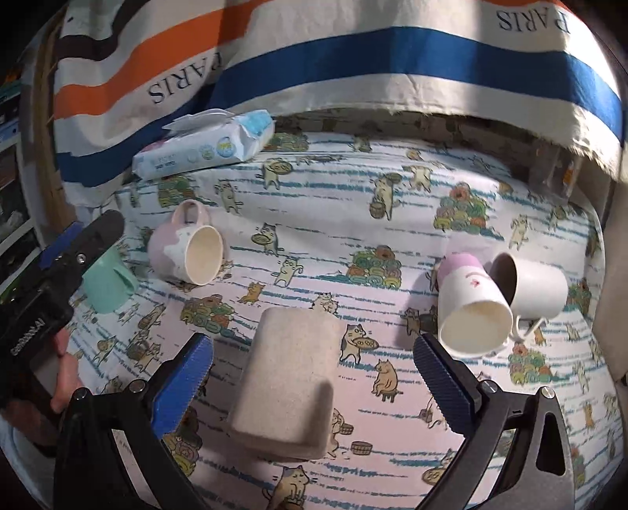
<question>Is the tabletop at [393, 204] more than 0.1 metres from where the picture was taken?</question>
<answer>yes</answer>
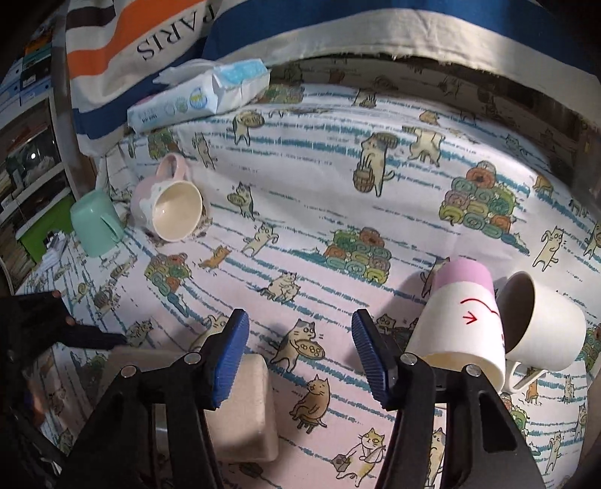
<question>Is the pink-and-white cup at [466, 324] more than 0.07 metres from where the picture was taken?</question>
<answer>yes</answer>
